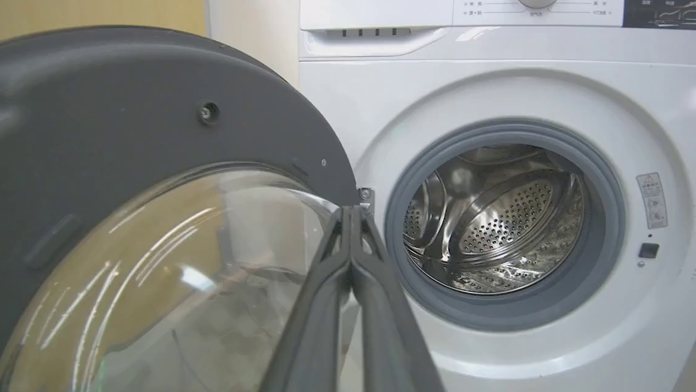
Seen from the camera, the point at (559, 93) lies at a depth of 0.361 meters.
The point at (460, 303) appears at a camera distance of 0.499 meters.
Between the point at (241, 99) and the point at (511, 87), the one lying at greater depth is the point at (511, 87).
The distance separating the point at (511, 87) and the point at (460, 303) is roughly 0.345 meters.
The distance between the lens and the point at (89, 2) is 0.639 meters.
